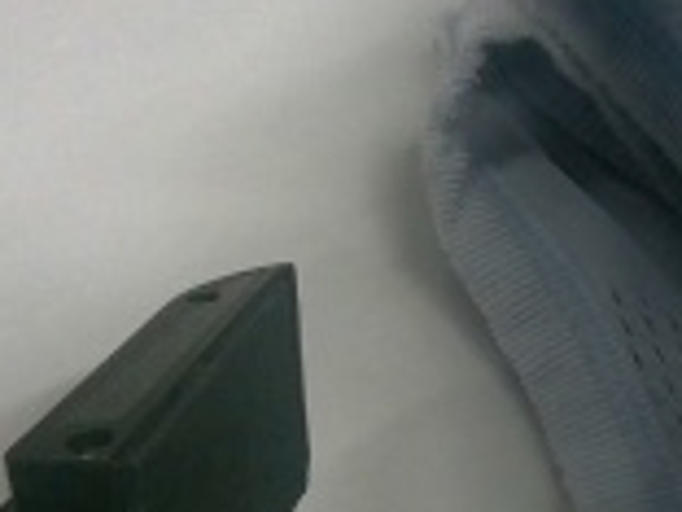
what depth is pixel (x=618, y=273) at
Around 10.0 cm
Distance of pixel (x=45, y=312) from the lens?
Around 12.7 cm
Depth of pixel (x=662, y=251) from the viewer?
Around 10.0 cm
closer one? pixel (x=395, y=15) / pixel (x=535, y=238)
Pixel (x=535, y=238)
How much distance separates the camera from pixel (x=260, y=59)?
Around 15.1 cm
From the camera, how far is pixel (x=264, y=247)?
Around 13.4 cm
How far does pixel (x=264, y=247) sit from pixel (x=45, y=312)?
Around 2.8 cm
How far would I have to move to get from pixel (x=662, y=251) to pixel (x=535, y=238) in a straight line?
Around 1.5 cm
